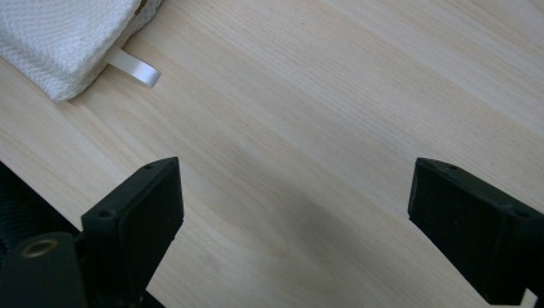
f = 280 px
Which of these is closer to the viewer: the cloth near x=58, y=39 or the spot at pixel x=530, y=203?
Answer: spot at pixel x=530, y=203
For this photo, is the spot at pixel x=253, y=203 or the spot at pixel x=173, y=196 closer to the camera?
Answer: spot at pixel x=173, y=196
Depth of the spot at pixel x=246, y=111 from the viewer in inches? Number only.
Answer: 6.2
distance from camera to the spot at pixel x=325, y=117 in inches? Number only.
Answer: 6.1
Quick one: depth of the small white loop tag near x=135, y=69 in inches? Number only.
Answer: 6.5
